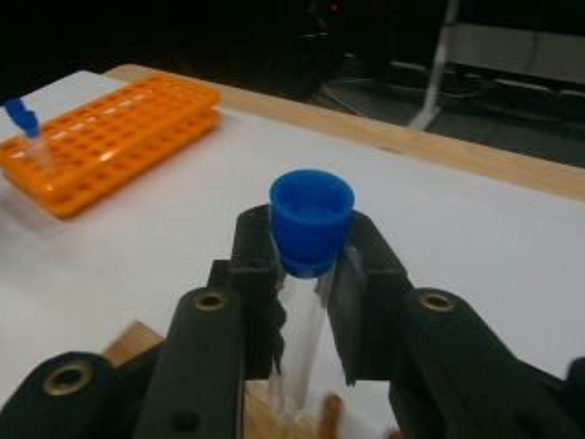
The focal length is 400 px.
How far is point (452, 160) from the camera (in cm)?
47.2
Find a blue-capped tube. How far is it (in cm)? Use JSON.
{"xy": [311, 196], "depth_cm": 8.6}
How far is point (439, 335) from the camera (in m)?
0.060
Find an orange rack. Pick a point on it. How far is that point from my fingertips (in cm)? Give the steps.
Where the fingertips would meet: at (292, 242), depth ≈ 11.2 cm
Orange rack: at (108, 139), depth ≈ 42.0 cm
Ahead = object depth − fingertip depth = 42.0 − 11.2 = 30.8 cm
Right of the fingertips ≈ -17.0 cm
Down from the fingertips ≈ -9.0 cm
Total distance = √(ahead² + right² + down²) = √(30.8² + (-17.0)² + (-9.0)²) = 36.3 cm
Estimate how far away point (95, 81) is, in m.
0.657
